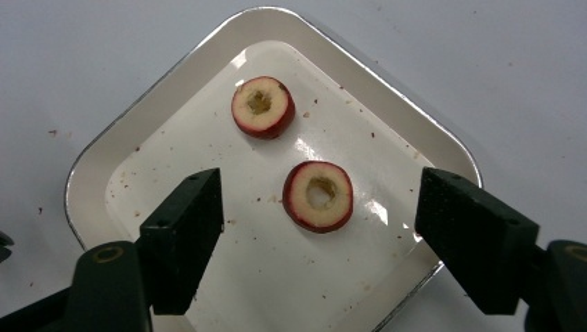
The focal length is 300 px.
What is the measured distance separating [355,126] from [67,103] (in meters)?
0.176

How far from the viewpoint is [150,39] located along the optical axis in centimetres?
18.7

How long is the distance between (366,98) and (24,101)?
213 mm

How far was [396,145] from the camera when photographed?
5.52 inches

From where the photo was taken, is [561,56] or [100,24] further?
[100,24]

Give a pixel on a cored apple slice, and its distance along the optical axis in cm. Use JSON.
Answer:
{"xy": [319, 194], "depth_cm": 12.7}

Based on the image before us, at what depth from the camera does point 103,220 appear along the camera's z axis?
0.153 m

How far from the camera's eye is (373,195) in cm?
13.6

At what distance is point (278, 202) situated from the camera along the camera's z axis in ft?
0.468

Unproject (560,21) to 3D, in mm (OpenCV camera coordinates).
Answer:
(129, -70, 144)

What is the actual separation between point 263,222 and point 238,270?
0.025 m

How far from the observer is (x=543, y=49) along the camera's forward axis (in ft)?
0.468

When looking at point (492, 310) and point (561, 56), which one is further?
point (561, 56)

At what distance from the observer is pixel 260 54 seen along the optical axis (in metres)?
0.166

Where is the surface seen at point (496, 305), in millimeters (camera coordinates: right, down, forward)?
(45, 31, 66)

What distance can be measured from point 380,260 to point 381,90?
75mm

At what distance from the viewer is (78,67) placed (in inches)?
7.54

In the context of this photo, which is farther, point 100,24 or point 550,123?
point 100,24

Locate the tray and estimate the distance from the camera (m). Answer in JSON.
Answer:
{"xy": [89, 180], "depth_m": 0.155}
